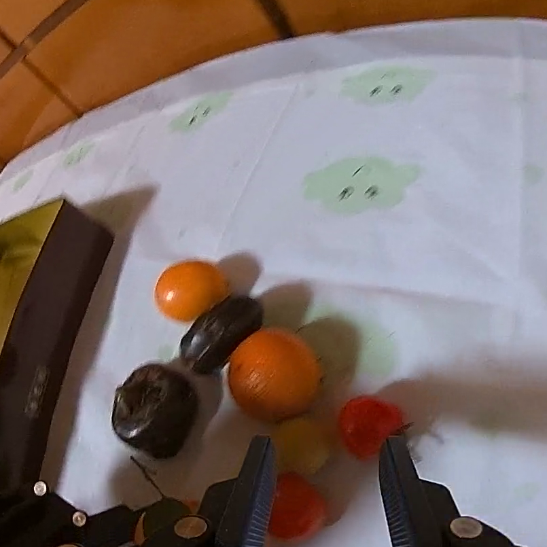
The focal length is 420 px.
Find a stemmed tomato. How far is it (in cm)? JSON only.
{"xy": [368, 416], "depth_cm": 15.4}
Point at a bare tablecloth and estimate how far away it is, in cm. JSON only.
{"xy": [506, 270], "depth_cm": 17.6}
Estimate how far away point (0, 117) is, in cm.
51.2
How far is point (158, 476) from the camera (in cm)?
19.7
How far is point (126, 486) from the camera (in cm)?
20.1
